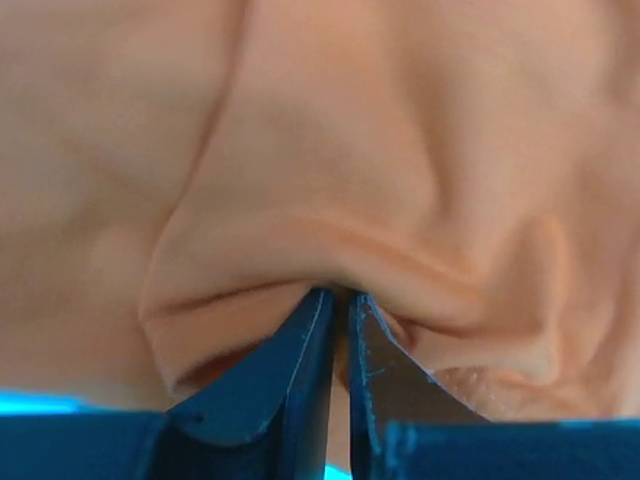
Input: At which pixel can you see an orange cloth, and how far away, in mm?
Output: (449,117), 141 mm
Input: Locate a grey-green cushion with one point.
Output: no grey-green cushion in this image
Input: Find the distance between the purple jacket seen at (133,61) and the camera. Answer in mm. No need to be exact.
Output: not in view
Input: For this image, determine the depth of pixel (201,352). Answer in mm. No need to be exact.
Output: 143 mm
Input: What's the depth to pixel (164,22)? Answer in mm. No need to be exact.
Output: 128 mm
